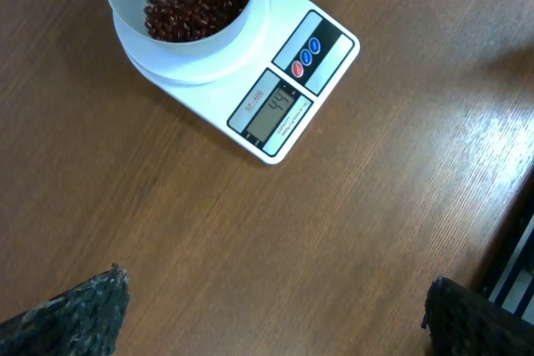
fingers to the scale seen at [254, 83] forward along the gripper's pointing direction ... 24.1 cm.
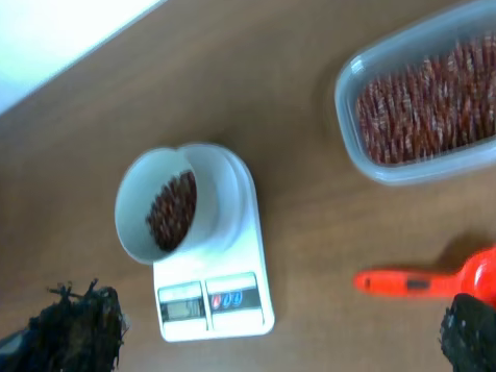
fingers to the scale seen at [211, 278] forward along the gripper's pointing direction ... 22.7 cm.
